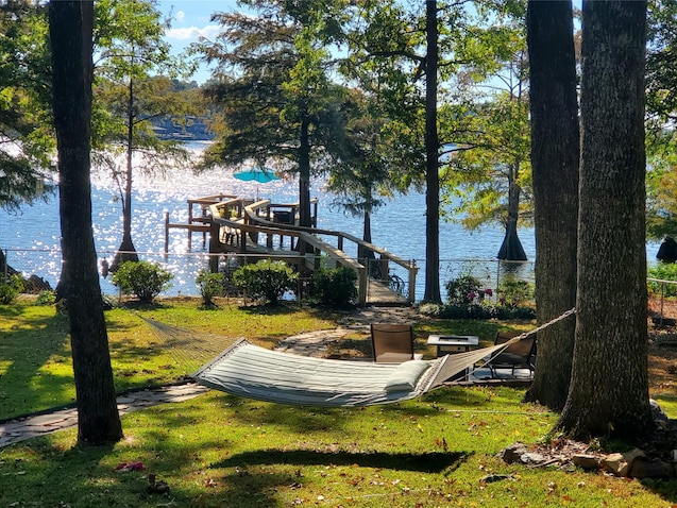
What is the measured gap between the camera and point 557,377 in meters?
8.29

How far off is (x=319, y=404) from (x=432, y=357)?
5.11 meters

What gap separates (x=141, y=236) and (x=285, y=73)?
102 ft

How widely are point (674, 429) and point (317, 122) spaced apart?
20398 millimetres

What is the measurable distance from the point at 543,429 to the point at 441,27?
1298 centimetres

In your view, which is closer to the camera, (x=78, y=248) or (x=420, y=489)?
(x=420, y=489)

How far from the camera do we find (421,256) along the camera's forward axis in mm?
39597

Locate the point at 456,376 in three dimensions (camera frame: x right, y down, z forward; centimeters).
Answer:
(161, 168, 1031)

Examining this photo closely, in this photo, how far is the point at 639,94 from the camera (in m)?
5.92

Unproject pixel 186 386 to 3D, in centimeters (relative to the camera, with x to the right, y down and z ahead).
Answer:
(-208, 181, 1031)

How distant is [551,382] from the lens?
8.35 meters

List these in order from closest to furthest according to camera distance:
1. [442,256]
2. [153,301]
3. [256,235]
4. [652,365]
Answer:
[652,365] → [153,301] → [256,235] → [442,256]

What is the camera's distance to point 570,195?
8.20m

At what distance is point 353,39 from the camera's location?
1744 cm

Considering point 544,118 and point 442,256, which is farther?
point 442,256

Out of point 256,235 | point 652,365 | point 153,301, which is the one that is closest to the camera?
point 652,365

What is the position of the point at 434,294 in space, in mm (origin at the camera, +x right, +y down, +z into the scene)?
(2257, 966, 17814)

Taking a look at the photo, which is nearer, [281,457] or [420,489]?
[420,489]

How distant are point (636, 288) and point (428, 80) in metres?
12.7

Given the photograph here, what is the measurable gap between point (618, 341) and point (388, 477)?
6.86ft

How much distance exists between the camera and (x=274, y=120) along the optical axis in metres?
26.0

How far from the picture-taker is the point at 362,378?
7379 mm

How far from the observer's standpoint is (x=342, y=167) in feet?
83.7
